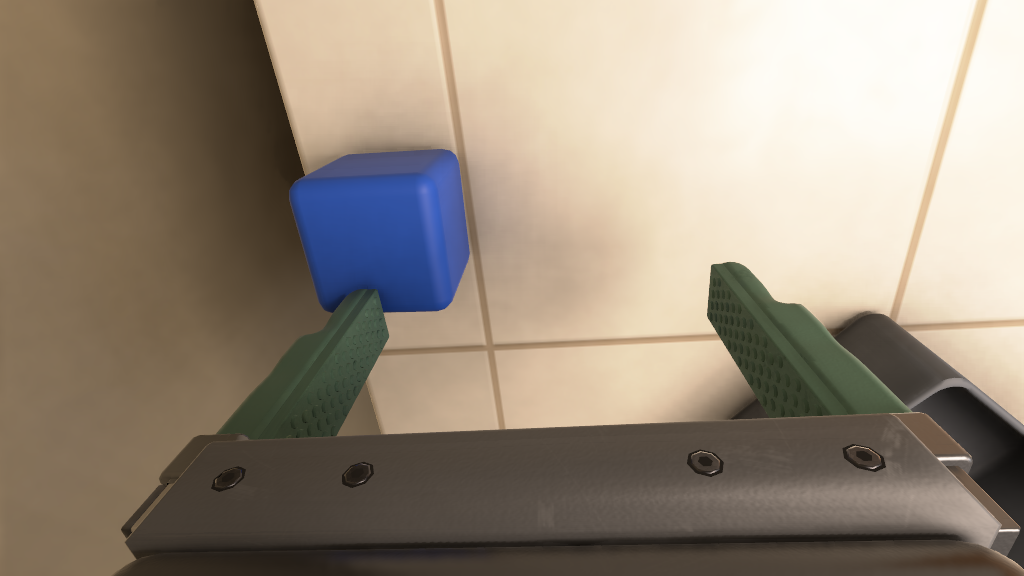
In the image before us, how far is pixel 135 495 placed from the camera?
0.399 metres

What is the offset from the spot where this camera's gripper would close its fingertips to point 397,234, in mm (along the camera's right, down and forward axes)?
(-47, -22, -9)

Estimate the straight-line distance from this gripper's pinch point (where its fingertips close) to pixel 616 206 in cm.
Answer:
6.0

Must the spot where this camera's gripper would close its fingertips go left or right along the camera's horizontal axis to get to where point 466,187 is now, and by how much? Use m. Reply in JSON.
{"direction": "left", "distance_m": 0.029}

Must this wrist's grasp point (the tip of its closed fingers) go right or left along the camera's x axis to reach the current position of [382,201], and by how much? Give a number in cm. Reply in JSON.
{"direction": "left", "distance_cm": 5.1}

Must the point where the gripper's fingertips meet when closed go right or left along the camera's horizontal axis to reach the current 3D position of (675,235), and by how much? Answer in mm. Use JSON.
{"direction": "right", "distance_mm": 59}

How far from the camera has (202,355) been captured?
480 mm

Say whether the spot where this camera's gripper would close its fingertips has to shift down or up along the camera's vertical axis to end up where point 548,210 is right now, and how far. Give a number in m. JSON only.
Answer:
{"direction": "up", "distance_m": 0.037}

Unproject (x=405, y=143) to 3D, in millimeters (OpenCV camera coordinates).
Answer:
(-43, -58, 191)

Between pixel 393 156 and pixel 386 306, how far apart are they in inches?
2.22

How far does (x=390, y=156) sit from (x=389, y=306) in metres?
0.057

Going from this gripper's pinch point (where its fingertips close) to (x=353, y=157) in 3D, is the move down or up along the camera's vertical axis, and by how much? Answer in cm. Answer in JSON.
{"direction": "up", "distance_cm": 5.5}

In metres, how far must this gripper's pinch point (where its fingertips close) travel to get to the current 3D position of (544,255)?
0.049

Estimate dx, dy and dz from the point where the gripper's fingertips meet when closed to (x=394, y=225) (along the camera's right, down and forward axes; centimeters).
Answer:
(-4.8, -2.5, -1.0)

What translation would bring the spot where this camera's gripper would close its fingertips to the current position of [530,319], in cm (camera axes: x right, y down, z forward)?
(-0.1, 1.0, 6.0)

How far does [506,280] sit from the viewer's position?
0.215 meters

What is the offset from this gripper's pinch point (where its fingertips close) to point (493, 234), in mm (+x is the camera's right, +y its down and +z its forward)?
(-18, -28, 42)

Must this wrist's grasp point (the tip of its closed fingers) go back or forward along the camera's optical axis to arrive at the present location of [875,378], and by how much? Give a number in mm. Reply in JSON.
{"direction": "back", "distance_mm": 67}

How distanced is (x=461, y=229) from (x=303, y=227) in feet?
0.190

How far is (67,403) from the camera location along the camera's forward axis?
349mm
